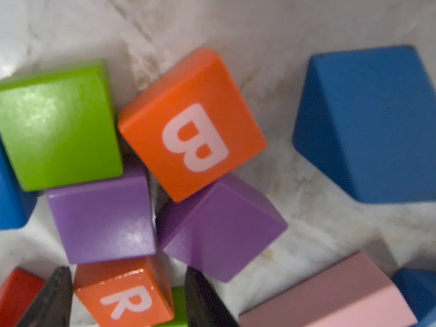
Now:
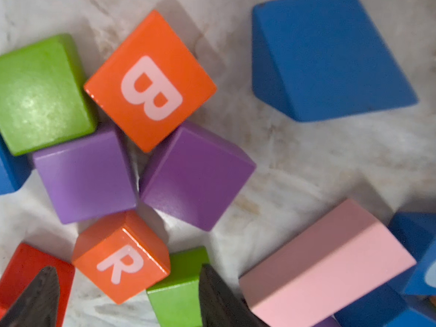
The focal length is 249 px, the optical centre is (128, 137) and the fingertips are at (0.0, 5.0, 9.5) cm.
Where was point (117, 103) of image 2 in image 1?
[154, 149]
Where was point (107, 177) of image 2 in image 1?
[127, 222]
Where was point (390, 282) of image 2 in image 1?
out of view
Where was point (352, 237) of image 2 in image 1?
[364, 296]
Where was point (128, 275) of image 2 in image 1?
[131, 313]
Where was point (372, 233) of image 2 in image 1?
[384, 294]
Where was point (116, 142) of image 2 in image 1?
[145, 189]
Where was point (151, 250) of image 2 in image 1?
[161, 292]
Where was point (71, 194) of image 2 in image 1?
[84, 234]
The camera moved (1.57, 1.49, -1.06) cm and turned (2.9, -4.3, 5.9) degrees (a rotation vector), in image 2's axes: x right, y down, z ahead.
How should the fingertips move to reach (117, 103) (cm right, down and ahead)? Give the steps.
Match in image 1: (154, 149)
Lens distortion: small
Corrected for the turn = (154, 149) rotated by (-2.9, 4.3, -5.9) degrees = (175, 158)
Disparity in x = 175 - 117 = 58 px
Pixels from centre = 175 - 128 = 47 px
Depth = (focal length * move right - pixels from centre * move ahead) / disparity = (249 * 1.57 - 47 * (-1.06)) / 58 = (390.93 - (-49.82)) / 58 = 440.75 / 58 = 7.6 cm
Right of the camera = (x - centre x) * depth / focal length = (117 - 128) * 7.6 / 249 = -0.3 cm
Down from the camera = (y - centre y) * depth / focal length = (103 - 137) * 7.6 / 249 = -1.0 cm
Offset = (right, down, depth) - fingertips = (-0.3, -1.0, 7.6) - (0.0, 5.0, 9.5) = (-0.3, -6.0, -1.9) cm
Would closing now pinch that exact spot? no
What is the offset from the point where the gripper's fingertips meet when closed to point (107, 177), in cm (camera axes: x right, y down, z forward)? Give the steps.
Match in image 1: (127, 222)
Lens distortion: small
Corrected for the turn = (127, 222) rotated by (-2.9, 4.3, -5.9) degrees = (155, 235)
Disparity in y = 235 - 177 = 58 px
Pixels from centre = 235 - 137 = 98 px
Depth = (focal length * move down - pixels from centre * move ahead) / disparity = (249 * 1.49 - 98 * (-1.06)) / 58 = (371.01 - (-103.88)) / 58 = 474.89 / 58 = 8.2 cm
Right of the camera = (x - centre x) * depth / focal length = (107 - 128) * 8.2 / 249 = -0.7 cm
Down from the camera = (y - centre y) * depth / focal length = (177 - 137) * 8.2 / 249 = 1.3 cm
Offset = (right, down, depth) - fingertips = (-0.7, 1.3, 8.2) - (0.0, 5.0, 9.5) = (-0.7, -3.7, -1.3) cm
Would closing now pinch that exact spot? no
